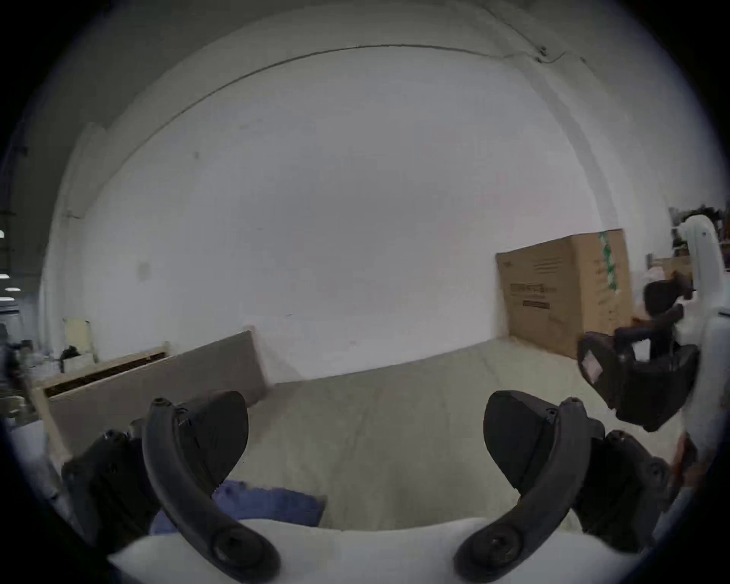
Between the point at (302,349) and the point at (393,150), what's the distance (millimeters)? roughly 1304 millimeters
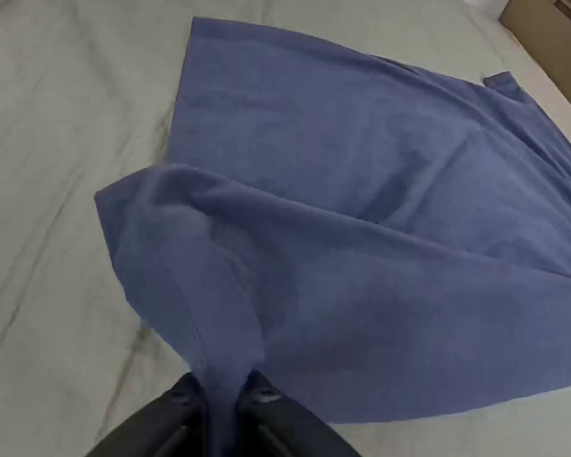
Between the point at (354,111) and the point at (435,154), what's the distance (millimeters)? roughly 85 millimeters
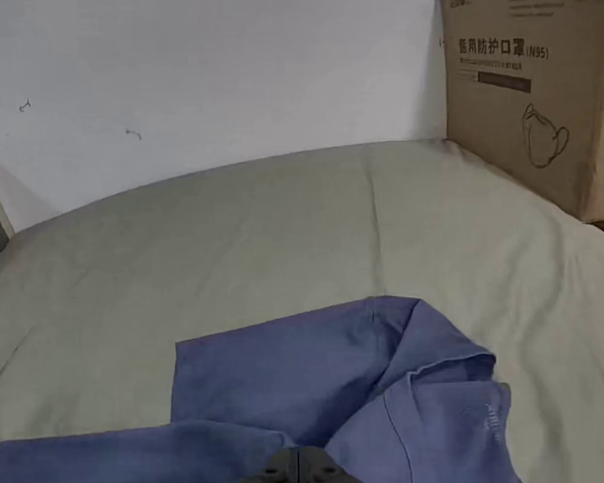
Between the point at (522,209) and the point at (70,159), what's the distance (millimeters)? roughly 1185 millimeters
